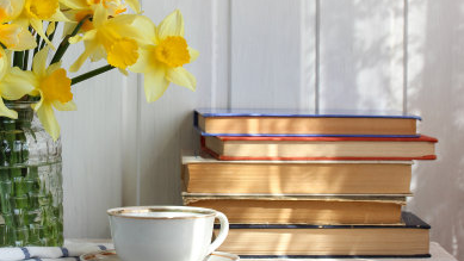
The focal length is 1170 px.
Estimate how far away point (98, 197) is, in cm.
132.3
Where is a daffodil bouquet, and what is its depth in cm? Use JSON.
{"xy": [7, 18], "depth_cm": 104.7}
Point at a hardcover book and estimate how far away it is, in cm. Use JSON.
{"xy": [294, 175], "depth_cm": 116.3}
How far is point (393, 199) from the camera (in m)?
1.159
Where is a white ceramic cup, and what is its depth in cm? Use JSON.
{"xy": [165, 235], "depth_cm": 102.8}
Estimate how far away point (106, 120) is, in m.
1.321
